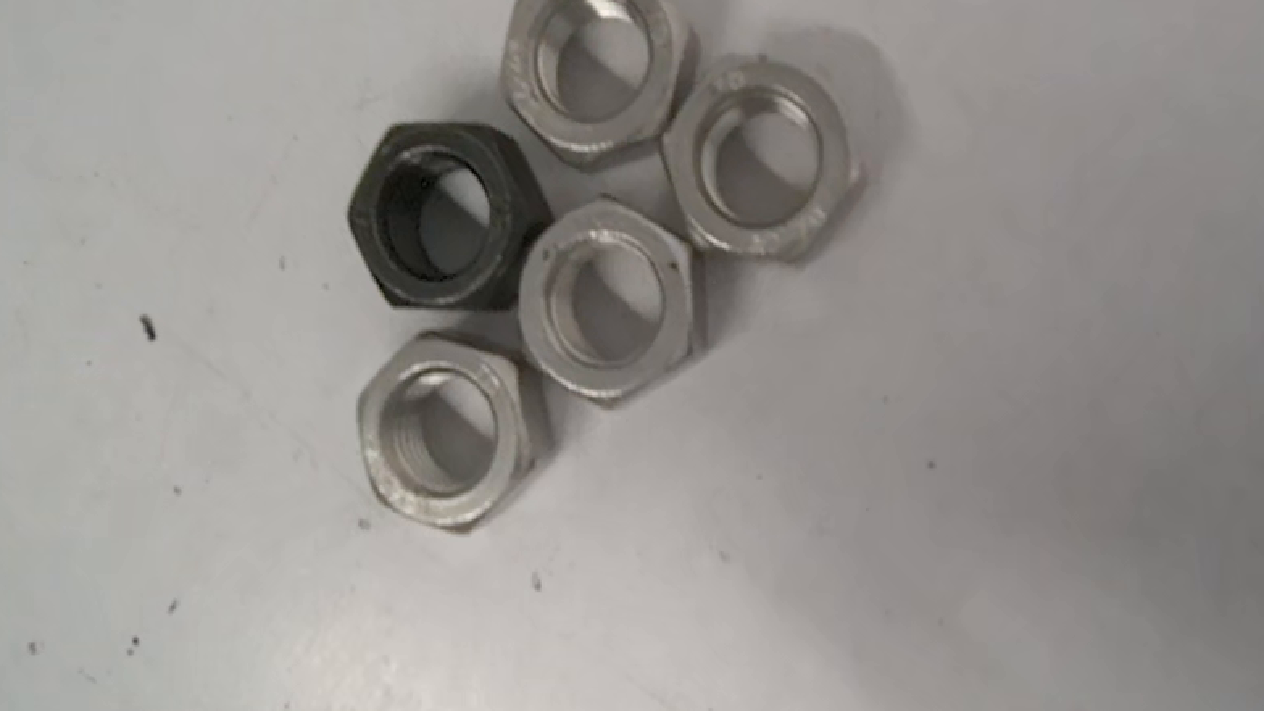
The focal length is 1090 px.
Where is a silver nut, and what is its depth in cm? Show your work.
Location: (607, 226)
Endpoints: (526, 344), (693, 253)
Size in the image = √((693 − 526)² + (344 − 253)²) = 190 px
Actual size ≈ 2.5 cm
Depth = focal length × actual size ÷ size in the image = 1090 × 2.5 ÷ 190 = 14.3 cm
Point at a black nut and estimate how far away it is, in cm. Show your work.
Location: (424, 152)
Endpoints: (349, 216), (550, 216)
Size in the image = 550 − 349 = 201 px
Actual size ≈ 2.7 cm
Depth = focal length × actual size ÷ size in the image = 1090 × 2.7 ÷ 201 = 14.6 cm
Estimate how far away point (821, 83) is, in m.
0.147
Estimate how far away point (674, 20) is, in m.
0.141
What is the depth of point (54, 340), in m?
0.167
